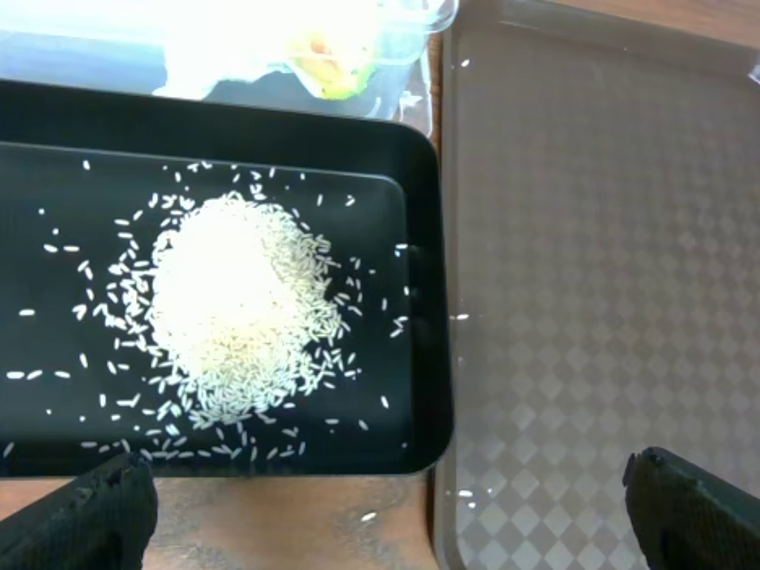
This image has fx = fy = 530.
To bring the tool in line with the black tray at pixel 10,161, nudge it left.
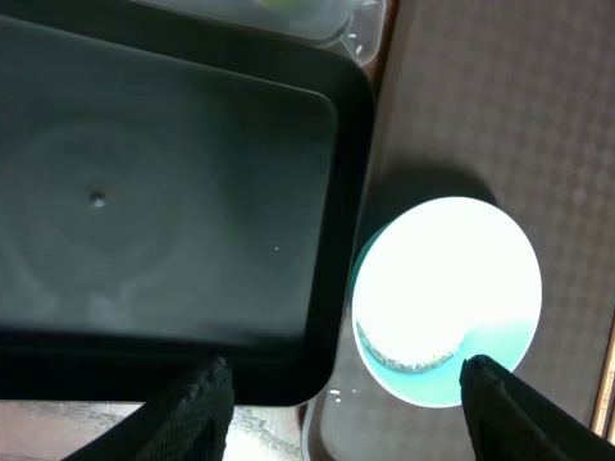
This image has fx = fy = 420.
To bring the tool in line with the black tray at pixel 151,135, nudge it left.
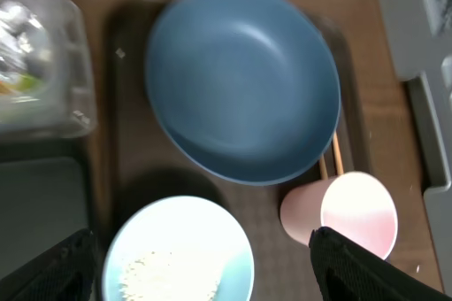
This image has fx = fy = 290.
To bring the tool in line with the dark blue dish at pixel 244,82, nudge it right.
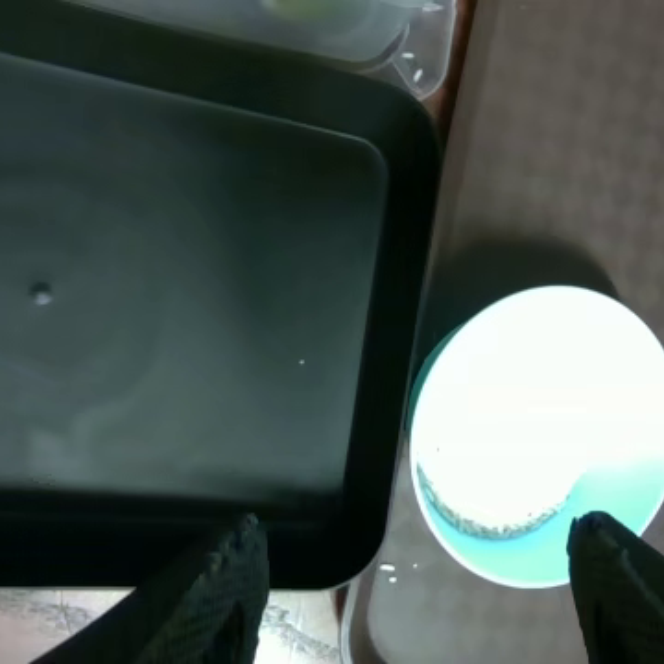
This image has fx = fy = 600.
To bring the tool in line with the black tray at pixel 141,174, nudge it left.
